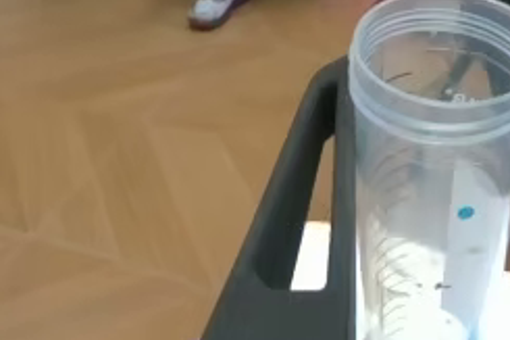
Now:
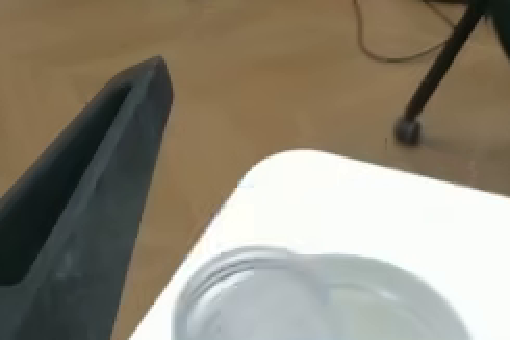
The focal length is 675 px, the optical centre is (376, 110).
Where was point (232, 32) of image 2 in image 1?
[235, 67]
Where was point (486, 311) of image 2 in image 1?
out of view
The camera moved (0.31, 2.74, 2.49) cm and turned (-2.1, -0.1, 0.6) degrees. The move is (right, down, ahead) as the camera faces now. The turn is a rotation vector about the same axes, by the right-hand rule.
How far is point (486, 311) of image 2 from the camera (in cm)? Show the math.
Same point in image 1: out of view, so can't triangulate
Estimated depth ≈ 27.1 cm
